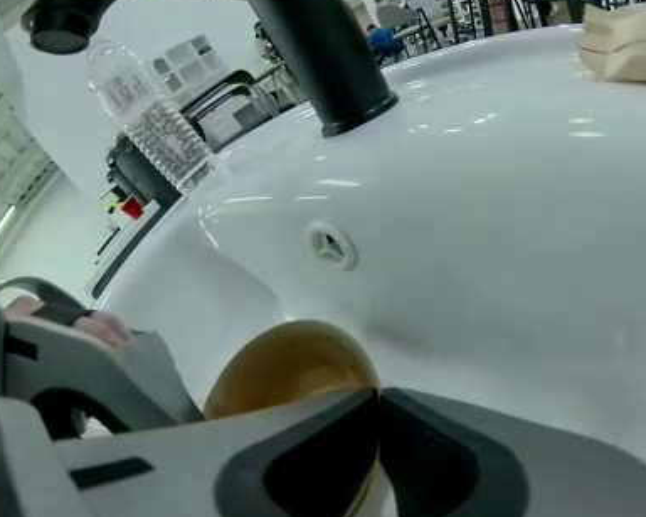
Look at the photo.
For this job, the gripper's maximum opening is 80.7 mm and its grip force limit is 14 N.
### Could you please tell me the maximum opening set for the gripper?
80.7 mm

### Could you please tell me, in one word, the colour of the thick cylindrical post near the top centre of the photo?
Black

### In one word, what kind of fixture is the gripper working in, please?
Sink

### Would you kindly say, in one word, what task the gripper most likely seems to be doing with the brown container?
Washing

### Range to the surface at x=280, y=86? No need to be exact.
around 408 centimeters

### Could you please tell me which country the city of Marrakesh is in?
Morocco

